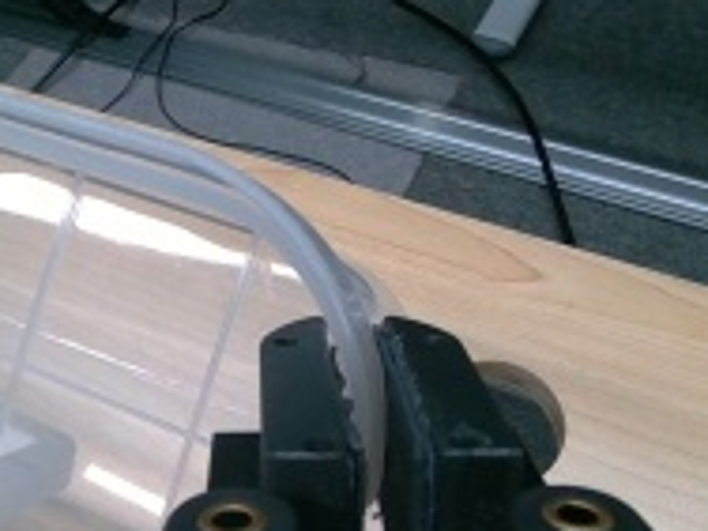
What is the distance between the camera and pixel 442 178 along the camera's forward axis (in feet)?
4.016

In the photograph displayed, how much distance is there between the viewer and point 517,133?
4.145ft

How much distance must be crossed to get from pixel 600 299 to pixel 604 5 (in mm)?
1219

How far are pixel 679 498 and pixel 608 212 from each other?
37.38 inches

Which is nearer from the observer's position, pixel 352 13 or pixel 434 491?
pixel 434 491

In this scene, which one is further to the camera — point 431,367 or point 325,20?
point 325,20

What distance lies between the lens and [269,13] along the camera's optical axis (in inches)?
57.16

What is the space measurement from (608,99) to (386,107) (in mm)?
334

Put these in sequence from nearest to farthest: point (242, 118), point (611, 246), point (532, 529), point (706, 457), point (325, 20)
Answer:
point (532, 529) < point (706, 457) < point (611, 246) < point (242, 118) < point (325, 20)

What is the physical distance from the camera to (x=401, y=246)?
34.1cm

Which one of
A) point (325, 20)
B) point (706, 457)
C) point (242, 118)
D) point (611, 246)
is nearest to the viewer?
point (706, 457)

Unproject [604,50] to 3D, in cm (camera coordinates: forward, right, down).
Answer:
(135.6, 39.1, -33.6)

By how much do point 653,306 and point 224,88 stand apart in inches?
44.24

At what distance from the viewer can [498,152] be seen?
124.2cm

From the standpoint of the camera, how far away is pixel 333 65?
1.370 meters

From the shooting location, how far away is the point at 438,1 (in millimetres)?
1444

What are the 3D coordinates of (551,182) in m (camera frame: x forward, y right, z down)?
(1.202, 0.277, -0.115)

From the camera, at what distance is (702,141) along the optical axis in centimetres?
124.2

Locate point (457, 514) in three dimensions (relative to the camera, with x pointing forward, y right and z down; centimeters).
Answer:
(7.6, 1.0, 2.3)

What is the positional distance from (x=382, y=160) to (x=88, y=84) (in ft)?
1.716

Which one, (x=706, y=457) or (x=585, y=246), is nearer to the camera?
(x=706, y=457)

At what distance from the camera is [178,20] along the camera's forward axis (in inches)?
57.23

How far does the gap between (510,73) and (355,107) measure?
0.817 feet
